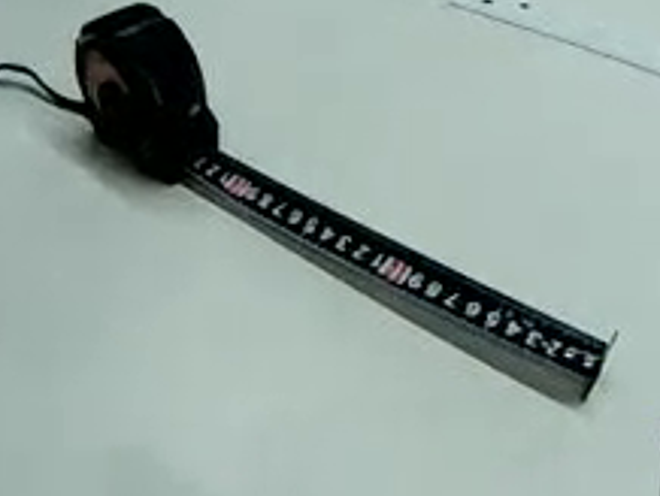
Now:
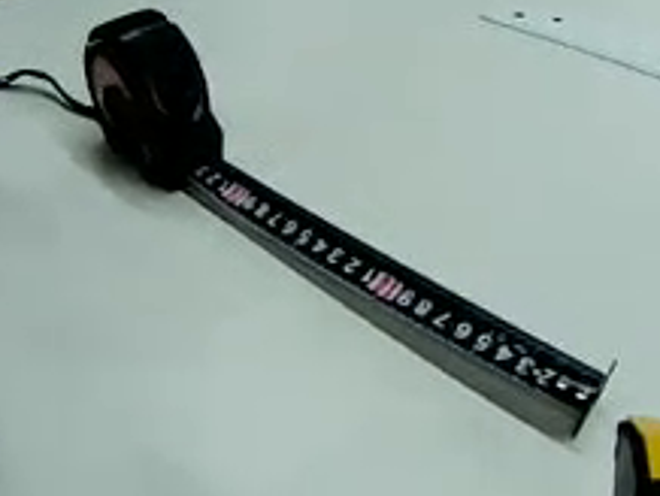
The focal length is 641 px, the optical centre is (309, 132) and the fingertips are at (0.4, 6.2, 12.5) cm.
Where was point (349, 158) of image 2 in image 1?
[340, 146]
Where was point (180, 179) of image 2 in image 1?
[178, 172]
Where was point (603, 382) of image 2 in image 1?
[606, 350]
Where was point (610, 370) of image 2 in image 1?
[612, 339]
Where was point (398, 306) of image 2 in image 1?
[410, 290]
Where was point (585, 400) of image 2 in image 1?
[592, 368]
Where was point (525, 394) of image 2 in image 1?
[536, 365]
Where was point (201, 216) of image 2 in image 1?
[201, 208]
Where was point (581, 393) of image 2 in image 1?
[587, 361]
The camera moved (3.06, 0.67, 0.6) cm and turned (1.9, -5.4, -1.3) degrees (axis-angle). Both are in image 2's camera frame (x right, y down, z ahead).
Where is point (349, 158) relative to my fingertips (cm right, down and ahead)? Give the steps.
Match in image 1: (340, 146)
Lens distortion: small
Corrected for the turn = (340, 146) rotated by (-1.9, 5.4, 1.3) degrees = (401, 169)
Shift in x = 401 - 349 = 52 px
Pixels from centre = 401 - 309 = 92 px
Depth = (focal length * move right - pixels from centre * move ahead) / shift = (641 * 3.06 - 92 * 0.6) / 52 = (1961.46 - 55.2) / 52 = 1906.26 / 52 = 36.7 cm
Right of the camera = (x - centre x) * depth / focal length = (349 - 309) * 36.7 / 641 = 2.3 cm
Down from the camera = (y - centre y) * depth / focal length = (158 - 132) * 36.7 / 641 = 1.5 cm
Offset = (right, down, depth) - fingertips = (2.3, 1.5, 36.7) - (0.4, 6.2, 12.5) = (1.9, -4.7, 24.2) cm
Would the fingertips close on that exact spot? no
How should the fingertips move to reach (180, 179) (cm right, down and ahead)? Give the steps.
Match in image 1: (178, 172)
Lens distortion: small
Corrected for the turn = (178, 172) rotated by (-1.9, 5.4, 1.3) degrees = (239, 190)
Shift in x = 239 - 180 = 59 px
Pixels from centre = 239 - 309 = -70 px
Depth = (focal length * move right - pixels from centre * move ahead) / shift = (641 * 3.06 - (-70) * 0.6) / 59 = (1961.46 - (-42)) / 59 = 2003.46 / 59 = 34.0 cm
Right of the camera = (x - centre x) * depth / focal length = (180 - 309) * 34.0 / 641 = -6.8 cm
Down from the camera = (y - centre y) * depth / focal length = (179 - 132) * 34.0 / 641 = 2.5 cm
Offset = (right, down, depth) - fingertips = (-6.8, 2.5, 34.0) - (0.4, 6.2, 12.5) = (-7.2, -3.7, 21.5) cm
Would the fingertips close on that exact spot? no
